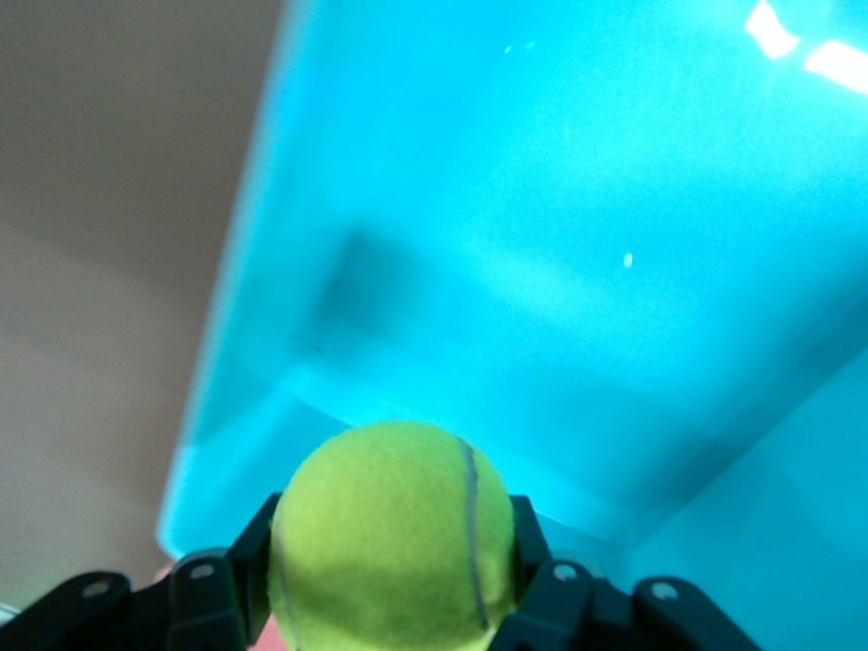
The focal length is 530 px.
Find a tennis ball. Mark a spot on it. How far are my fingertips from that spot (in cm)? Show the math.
Where the fingertips would meet: pixel (402, 518), depth ≈ 16.4 cm
Tennis ball: pixel (393, 528), depth ≈ 12.4 cm
Forward = object depth - fingertip depth = 12.4 - 16.4 = -4.0 cm
Right of the fingertips ≈ 0.1 cm
Down from the fingertips ≈ -1.2 cm
Total distance = √(forward² + right² + down²) = √((-4.0)² + 0.1² + (-1.2)²) = 4.2 cm
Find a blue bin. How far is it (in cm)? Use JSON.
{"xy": [559, 231], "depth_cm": 22.2}
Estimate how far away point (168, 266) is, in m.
0.261
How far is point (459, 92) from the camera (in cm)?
20.0
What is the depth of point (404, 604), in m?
0.119
